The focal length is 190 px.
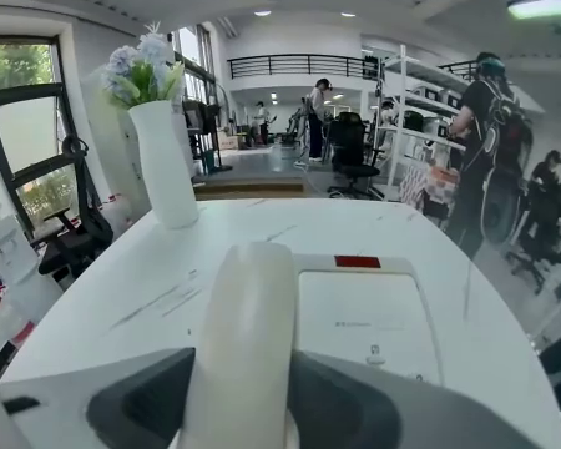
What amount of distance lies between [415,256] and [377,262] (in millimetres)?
195

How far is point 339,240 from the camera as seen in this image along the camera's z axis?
0.318 metres

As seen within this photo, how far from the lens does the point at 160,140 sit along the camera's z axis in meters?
0.286

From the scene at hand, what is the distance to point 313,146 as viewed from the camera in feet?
12.595

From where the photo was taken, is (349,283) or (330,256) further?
(330,256)

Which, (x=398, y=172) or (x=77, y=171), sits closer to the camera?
(x=77, y=171)

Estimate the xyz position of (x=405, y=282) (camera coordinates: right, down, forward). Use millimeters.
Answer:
(105, 43, 141)

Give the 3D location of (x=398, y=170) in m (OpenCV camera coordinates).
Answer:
(1.579, -0.760, 2.435)

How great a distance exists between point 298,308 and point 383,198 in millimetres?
2821

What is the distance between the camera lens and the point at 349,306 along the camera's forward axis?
0.402 ft

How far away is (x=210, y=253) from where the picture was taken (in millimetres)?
275

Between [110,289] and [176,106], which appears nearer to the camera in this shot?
[110,289]

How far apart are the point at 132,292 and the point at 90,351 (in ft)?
0.311

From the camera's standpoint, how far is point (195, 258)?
26.3cm

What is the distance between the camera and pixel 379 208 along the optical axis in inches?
17.73

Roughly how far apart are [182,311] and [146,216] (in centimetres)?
35.3

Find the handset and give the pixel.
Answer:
(248, 303)

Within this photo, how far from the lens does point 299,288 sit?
0.432 ft
